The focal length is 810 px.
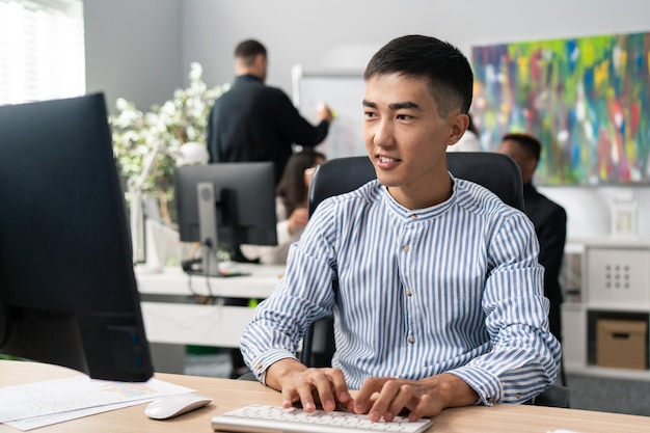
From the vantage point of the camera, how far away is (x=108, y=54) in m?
4.80

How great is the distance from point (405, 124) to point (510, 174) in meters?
0.28

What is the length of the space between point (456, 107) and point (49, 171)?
82cm

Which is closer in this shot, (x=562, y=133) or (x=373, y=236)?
(x=373, y=236)

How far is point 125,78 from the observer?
498 centimetres

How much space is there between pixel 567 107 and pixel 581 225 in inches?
28.0

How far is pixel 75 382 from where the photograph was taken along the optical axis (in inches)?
52.5

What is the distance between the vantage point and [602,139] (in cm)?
474

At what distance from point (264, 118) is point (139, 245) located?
1224mm

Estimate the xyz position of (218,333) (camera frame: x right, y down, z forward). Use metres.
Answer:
(-0.39, 0.43, 2.98)

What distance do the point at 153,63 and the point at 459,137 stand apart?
4048mm

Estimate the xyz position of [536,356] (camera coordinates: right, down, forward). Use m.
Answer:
(0.34, 0.23, 1.32)

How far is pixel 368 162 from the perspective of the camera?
5.58 ft

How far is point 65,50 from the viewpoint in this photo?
4547 mm

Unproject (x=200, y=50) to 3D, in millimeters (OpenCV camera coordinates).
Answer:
(-859, -1150, 5609)

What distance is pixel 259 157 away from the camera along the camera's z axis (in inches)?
171

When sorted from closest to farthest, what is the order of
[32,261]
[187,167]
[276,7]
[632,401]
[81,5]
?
[32,261] < [187,167] < [632,401] < [81,5] < [276,7]

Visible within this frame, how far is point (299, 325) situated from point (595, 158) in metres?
3.67

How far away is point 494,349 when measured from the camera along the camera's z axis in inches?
53.3

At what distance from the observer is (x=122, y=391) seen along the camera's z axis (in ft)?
4.13

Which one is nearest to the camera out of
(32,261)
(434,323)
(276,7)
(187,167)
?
(32,261)

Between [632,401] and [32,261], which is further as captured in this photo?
[632,401]

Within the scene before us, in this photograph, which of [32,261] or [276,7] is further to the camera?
[276,7]
